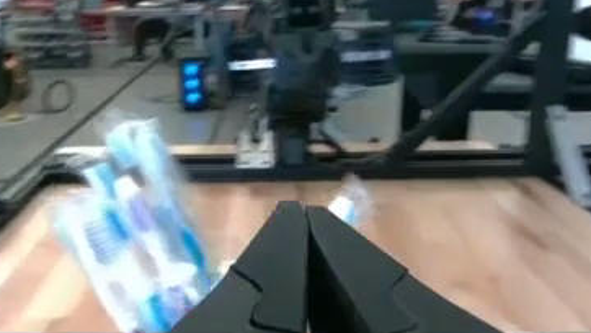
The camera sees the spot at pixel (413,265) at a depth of 57.4cm.
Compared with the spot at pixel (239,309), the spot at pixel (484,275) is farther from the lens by 49.7cm.
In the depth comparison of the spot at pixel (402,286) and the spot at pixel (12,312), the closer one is the spot at pixel (402,286).
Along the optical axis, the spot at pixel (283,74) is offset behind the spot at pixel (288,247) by 48.7cm.
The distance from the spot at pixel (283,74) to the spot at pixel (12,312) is 35.5cm.
